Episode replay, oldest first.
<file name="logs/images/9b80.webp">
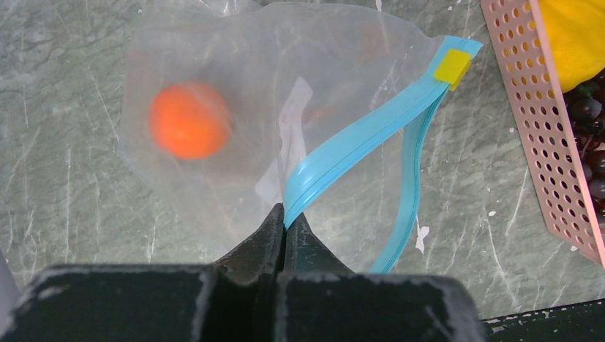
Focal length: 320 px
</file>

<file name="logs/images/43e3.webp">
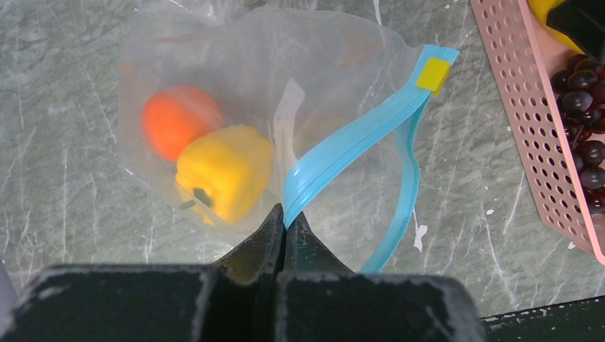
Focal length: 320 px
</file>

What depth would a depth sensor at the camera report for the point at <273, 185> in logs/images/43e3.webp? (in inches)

12.6 in

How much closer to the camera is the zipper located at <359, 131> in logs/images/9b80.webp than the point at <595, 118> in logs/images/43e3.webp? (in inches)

6.8 in

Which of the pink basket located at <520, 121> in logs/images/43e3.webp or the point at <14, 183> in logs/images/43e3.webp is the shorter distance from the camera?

the pink basket located at <520, 121> in logs/images/43e3.webp

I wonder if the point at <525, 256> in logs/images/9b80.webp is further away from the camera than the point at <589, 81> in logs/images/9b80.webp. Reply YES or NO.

YES

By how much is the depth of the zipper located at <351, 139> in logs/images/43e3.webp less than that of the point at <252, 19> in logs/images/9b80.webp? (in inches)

8.2 in

